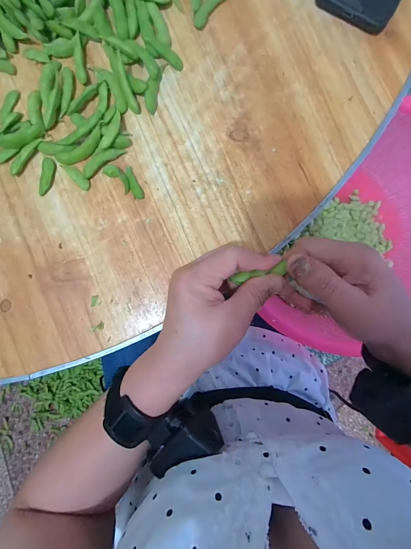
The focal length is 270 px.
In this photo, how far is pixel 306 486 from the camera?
0.553ft

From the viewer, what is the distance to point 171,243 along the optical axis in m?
0.28

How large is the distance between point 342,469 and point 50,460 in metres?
0.23

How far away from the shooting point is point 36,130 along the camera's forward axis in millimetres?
267

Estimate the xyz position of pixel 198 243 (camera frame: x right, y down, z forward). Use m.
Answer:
(-0.009, -0.034, 0.277)

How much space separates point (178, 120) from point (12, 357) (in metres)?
0.30

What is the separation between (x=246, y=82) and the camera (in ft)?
0.91

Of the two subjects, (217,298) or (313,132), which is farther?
(313,132)

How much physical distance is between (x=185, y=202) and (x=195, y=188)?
0.70 inches

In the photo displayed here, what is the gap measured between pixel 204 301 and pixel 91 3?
327mm

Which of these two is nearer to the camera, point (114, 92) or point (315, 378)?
point (114, 92)

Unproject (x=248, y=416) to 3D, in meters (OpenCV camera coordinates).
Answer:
(0.044, 0.150, 0.295)

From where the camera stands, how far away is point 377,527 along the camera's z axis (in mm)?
151

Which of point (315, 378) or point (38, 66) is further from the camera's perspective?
point (315, 378)

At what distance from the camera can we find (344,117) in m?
0.28

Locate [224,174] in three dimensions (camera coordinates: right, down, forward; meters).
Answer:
(0.018, -0.104, 0.277)

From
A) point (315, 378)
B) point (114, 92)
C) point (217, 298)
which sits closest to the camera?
point (217, 298)

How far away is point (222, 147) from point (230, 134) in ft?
0.05

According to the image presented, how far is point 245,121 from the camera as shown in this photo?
27.6 centimetres

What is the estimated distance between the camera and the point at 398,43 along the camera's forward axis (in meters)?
0.28

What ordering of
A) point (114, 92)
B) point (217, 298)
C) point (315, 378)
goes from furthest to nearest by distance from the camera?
point (315, 378) → point (114, 92) → point (217, 298)

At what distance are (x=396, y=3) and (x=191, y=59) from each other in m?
0.21

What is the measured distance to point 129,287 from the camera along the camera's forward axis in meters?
0.28
